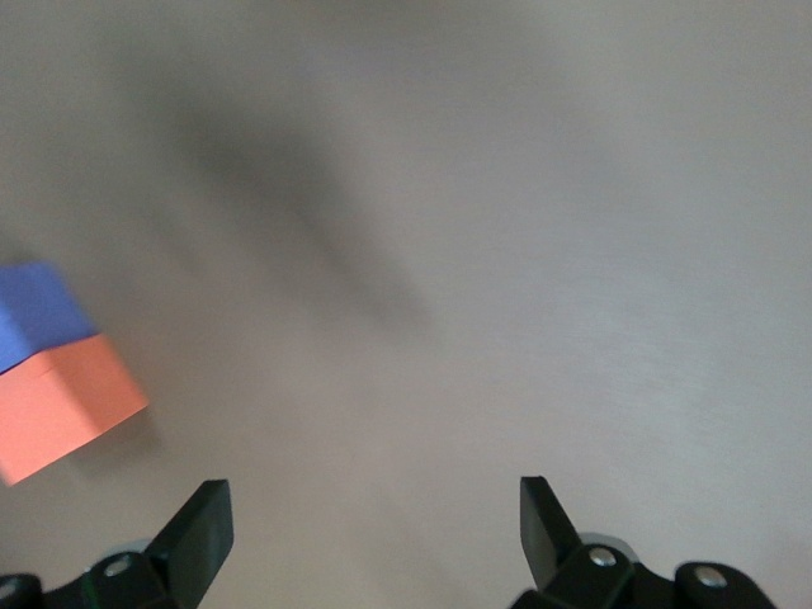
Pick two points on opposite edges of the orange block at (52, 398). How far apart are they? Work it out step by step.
True size ≈ 6.0 cm
Endpoints: (29, 358), (79, 446)
Apparent size = √((79 - 29)² + (446 - 358)²) = 101 px
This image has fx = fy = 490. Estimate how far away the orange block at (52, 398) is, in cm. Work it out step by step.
Depth = focal length × true size / apparent size = 490 × 6.0 / 101 = 29.1 cm
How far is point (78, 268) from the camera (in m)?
0.331
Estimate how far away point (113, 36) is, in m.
0.304
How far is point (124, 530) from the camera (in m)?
0.365
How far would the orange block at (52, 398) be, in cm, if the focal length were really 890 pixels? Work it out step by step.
Depth = focal length × true size / apparent size = 890 × 6.0 / 101 = 52.9 cm
